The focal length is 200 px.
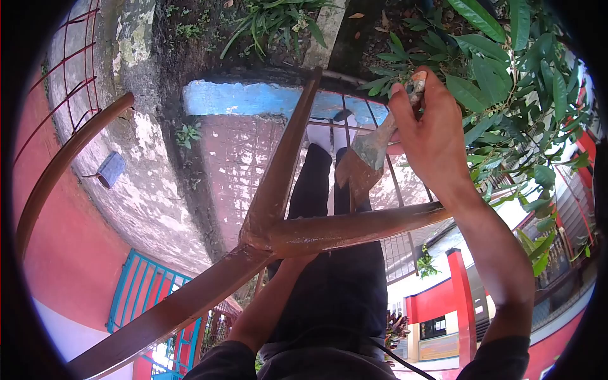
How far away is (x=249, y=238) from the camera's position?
18.6cm

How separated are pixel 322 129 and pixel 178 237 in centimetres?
101.1

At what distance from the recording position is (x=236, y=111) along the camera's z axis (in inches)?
24.85

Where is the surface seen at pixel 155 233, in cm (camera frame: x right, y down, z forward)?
(-105.0, 30.5, 97.7)

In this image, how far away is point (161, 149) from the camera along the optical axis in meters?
0.483

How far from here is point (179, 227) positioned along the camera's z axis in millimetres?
846

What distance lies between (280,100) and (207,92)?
26.8cm

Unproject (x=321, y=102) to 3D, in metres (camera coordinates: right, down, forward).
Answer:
(0.042, -0.349, 0.733)

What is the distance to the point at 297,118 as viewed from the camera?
403 mm

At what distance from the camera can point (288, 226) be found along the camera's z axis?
206 mm

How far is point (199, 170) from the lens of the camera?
0.776m

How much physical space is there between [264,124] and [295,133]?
15.81 inches

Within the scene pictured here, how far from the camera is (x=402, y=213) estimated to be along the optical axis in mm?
234

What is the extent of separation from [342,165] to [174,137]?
22.83 inches

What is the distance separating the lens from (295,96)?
0.665 meters

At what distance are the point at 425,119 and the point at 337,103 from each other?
0.703m

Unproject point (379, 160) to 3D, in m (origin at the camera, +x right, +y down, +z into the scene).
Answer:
(0.084, -0.034, 0.228)
